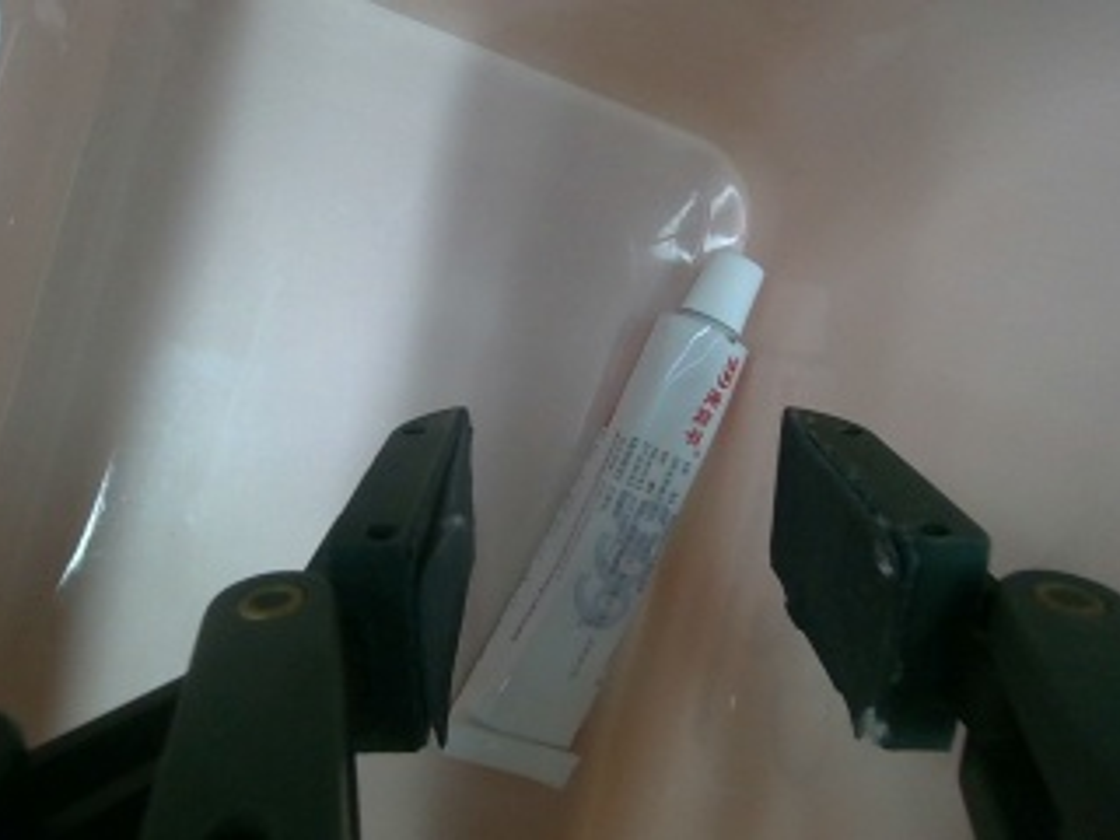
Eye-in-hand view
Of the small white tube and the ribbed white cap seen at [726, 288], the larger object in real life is the small white tube.
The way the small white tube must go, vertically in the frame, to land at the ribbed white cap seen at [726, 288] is up.
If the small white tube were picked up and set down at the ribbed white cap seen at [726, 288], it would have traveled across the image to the right.
